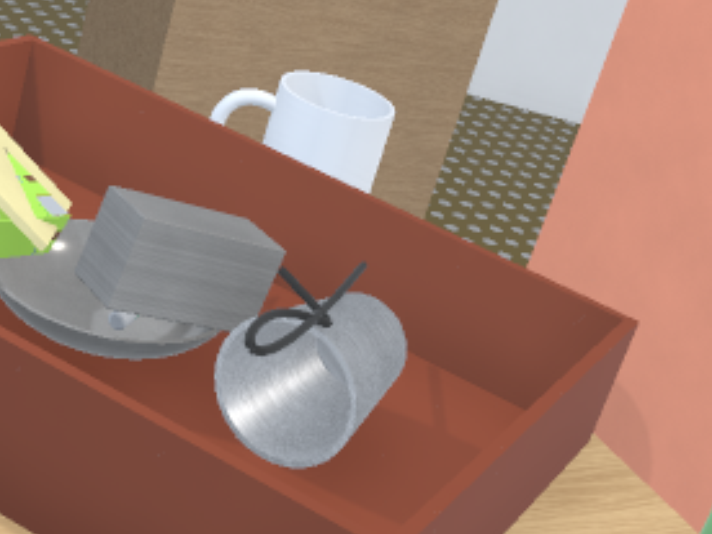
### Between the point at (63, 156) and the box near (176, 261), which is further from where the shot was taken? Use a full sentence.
Out of the box near (176, 261) and the point at (63, 156), the one further from the camera is the point at (63, 156).

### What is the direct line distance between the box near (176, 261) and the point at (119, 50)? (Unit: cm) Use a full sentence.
A string stretched from the box near (176, 261) to the point at (119, 50) would measure 191.4 centimeters.

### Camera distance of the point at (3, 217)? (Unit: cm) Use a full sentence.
The point at (3, 217) lies at roughly 74.3 centimeters from the camera.

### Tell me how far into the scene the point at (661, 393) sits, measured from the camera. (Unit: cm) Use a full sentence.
The scene depth at the point at (661, 393) is 117.5 centimeters.

